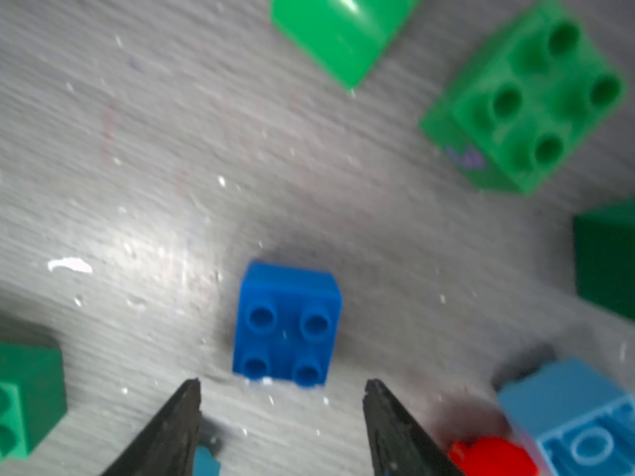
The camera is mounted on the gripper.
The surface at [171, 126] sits 0.083 meters from the camera.
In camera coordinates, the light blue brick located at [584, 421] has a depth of 0.096 meters.
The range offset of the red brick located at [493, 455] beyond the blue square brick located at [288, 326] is 0.033 meters.
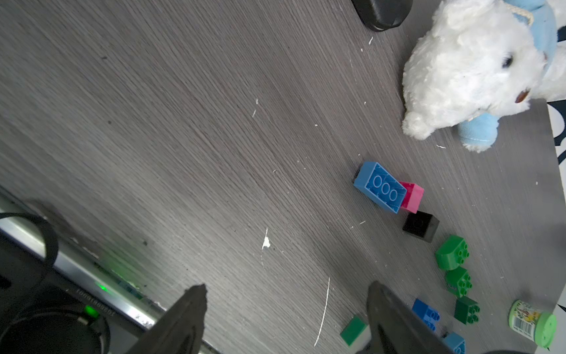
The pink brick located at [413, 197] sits 0.269 meters from the camera.
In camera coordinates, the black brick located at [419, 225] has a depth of 0.300 meters.
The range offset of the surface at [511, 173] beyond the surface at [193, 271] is 0.226 meters.
